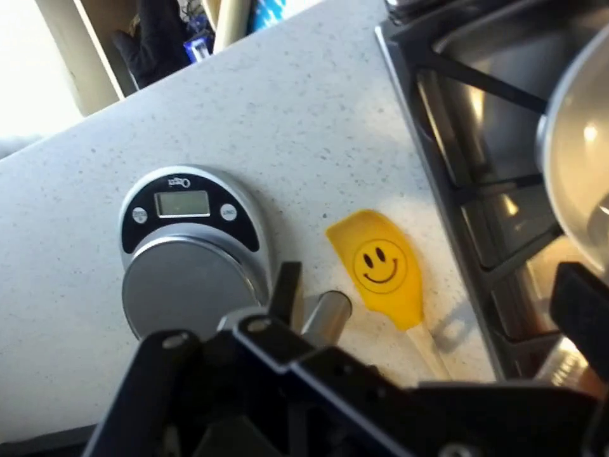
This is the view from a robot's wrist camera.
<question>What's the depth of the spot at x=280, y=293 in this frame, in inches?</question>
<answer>About 5.4 inches.</answer>
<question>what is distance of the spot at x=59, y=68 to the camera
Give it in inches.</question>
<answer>About 46.7 inches.</answer>
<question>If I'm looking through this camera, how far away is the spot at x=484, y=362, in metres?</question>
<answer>About 0.415 metres.</answer>
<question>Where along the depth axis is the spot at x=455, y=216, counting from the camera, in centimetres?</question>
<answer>About 37.3 centimetres.</answer>
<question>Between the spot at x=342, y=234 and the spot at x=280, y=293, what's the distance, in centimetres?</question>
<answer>About 28.8 centimetres.</answer>
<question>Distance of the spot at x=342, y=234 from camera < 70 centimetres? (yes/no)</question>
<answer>Yes.</answer>
